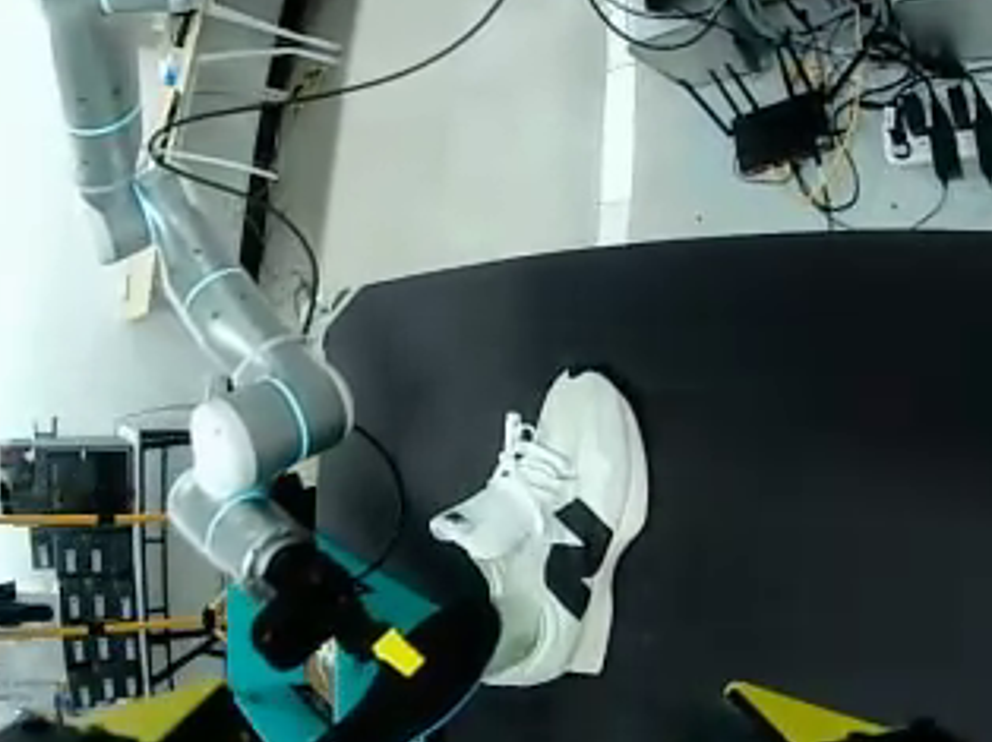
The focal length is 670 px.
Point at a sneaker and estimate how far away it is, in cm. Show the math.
Pixel: (557, 516)
Edge pixels: (538, 421), (538, 683)
Size in pixels = 683 - 421 = 262 px
Physical size: about 23.4 cm
Depth = focal length * physical size / size in pixels = 670 * 23.4 / 262 = 59.8 cm
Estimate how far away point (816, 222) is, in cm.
105.6
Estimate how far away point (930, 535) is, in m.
0.37
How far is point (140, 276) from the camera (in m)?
2.75
